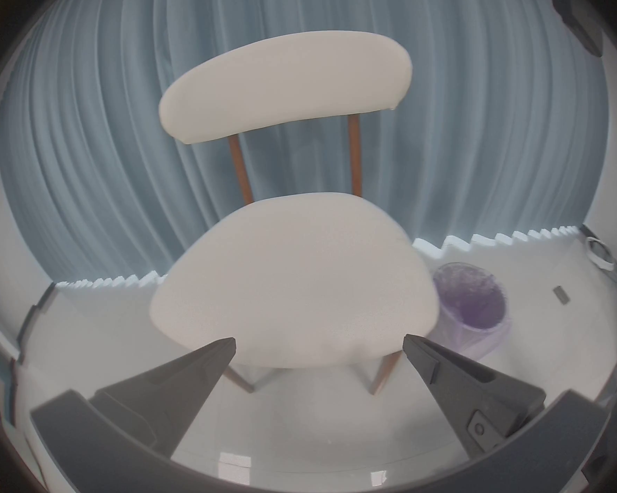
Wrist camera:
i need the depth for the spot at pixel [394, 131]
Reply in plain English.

The depth of the spot at pixel [394, 131] is 0.557m.

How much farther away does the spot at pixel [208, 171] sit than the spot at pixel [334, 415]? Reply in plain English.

From the viewpoint, the spot at pixel [208, 171] is farther than the spot at pixel [334, 415] by approximately 0.137m.

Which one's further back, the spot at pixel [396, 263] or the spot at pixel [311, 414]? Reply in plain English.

Ranking the spot at pixel [396, 263] and the spot at pixel [311, 414] by depth, the farther comes out as the spot at pixel [311, 414].

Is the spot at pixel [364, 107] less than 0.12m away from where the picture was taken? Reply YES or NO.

NO.

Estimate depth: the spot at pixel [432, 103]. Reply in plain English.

The estimated depth of the spot at pixel [432, 103] from the camera is 0.421m.

